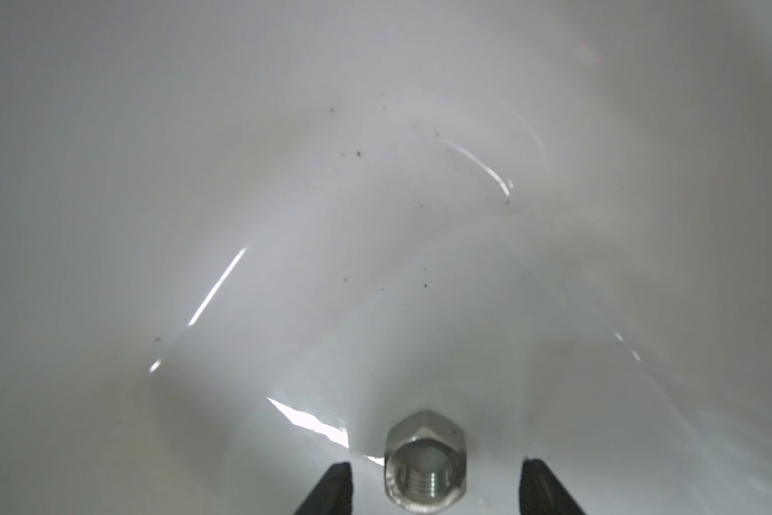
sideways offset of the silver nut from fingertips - 0.003 m left
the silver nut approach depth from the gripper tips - 0.008 m
